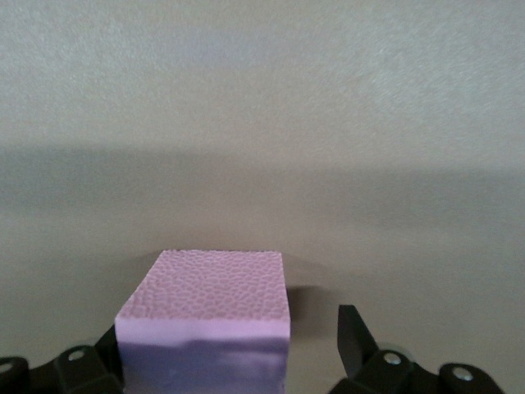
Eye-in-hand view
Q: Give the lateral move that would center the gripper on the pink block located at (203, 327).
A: Roughly 1 cm left.
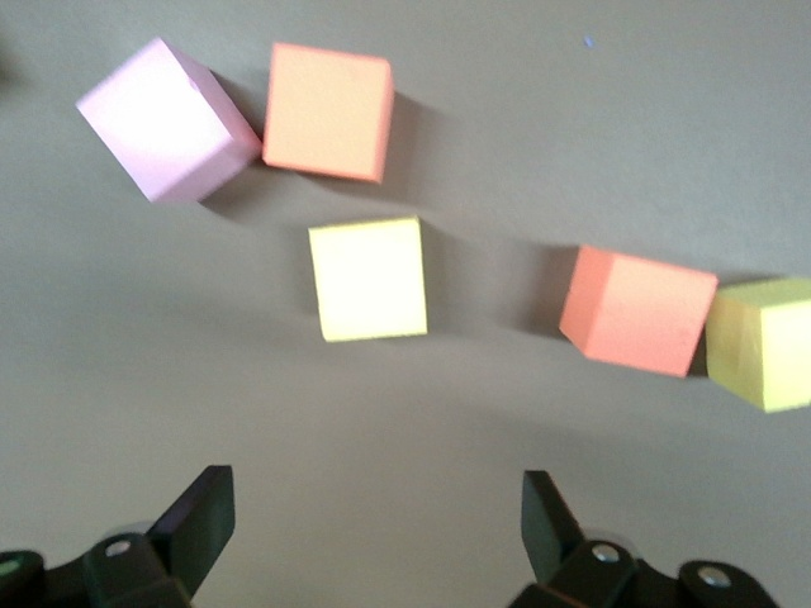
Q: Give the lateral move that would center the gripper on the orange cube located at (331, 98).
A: Roughly 3 cm left.
